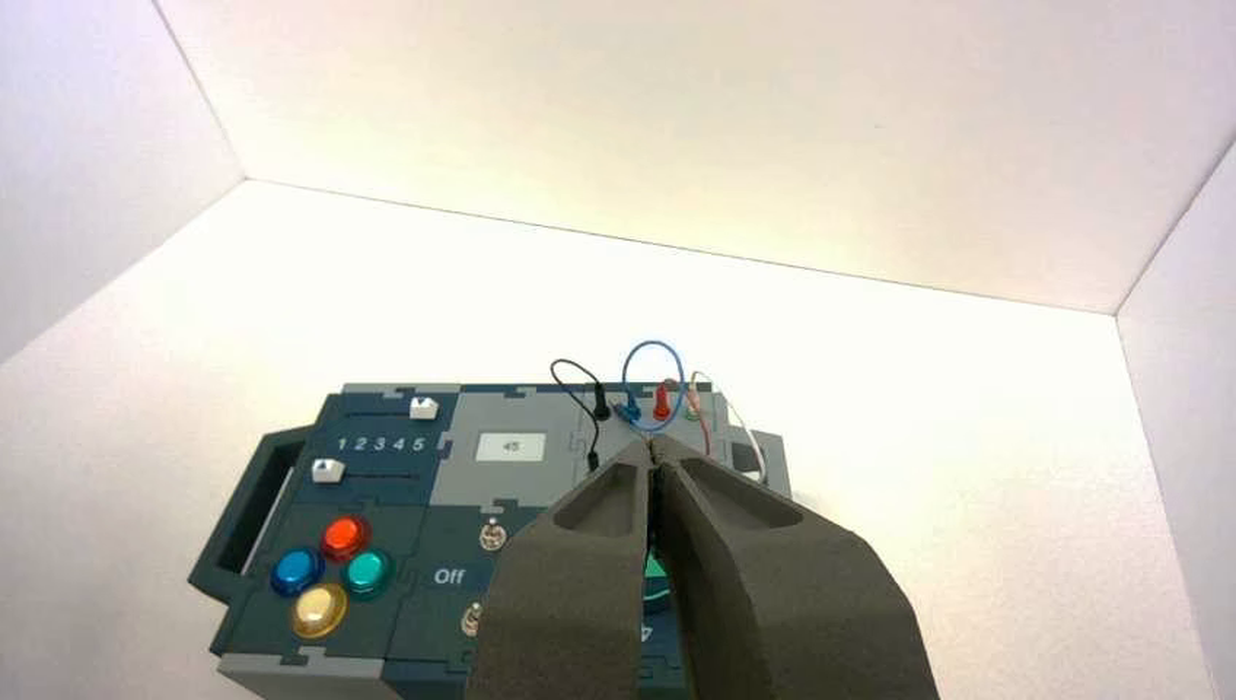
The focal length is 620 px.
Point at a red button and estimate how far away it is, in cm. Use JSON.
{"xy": [346, 538], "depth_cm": 40.0}
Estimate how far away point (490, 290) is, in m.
0.698
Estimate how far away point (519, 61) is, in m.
0.629
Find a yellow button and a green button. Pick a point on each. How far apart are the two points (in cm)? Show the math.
Yellow button: pixel (319, 608), depth ≈ 37.0 cm
Green button: pixel (366, 572), depth ≈ 38.3 cm
Difference across the image ≈ 2.9 cm
Depth difference = 38.3 - 37.0 = 1.3 cm
Straight-line distance = √(difference across the image² + depth difference²) = √(2.9² + 1.3²) = 3.2 cm
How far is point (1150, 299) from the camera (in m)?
0.543
